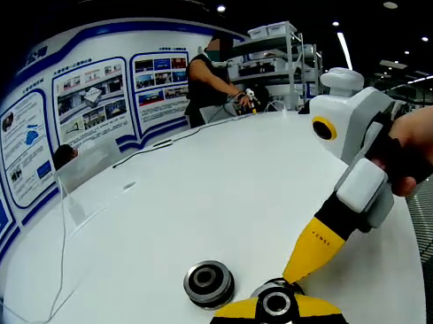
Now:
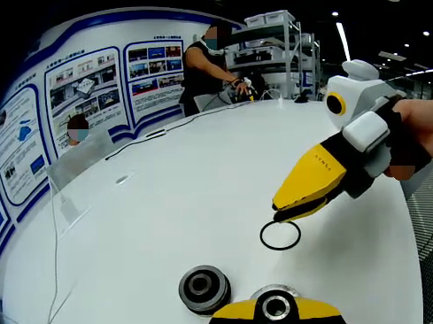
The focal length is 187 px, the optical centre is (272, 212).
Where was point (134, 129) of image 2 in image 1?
[140, 139]
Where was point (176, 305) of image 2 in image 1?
[180, 300]
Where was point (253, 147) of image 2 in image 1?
[258, 156]
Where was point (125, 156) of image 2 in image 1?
[132, 164]
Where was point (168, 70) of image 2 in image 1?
[174, 81]
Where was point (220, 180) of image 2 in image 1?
[226, 186]
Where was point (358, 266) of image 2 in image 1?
[358, 262]
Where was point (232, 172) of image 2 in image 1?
[237, 178]
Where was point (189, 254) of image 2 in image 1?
[195, 252]
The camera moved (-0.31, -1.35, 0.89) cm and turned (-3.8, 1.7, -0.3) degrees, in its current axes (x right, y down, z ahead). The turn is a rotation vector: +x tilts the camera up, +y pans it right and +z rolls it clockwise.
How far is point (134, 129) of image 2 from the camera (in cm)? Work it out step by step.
Same point in image 1: (140, 139)
Lens distortion: too large to triangulate
Estimated depth: about 162.4 cm
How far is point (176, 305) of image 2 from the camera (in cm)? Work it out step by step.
Same point in image 1: (180, 300)
Lens distortion: too large to triangulate
Estimated depth: about 13.5 cm
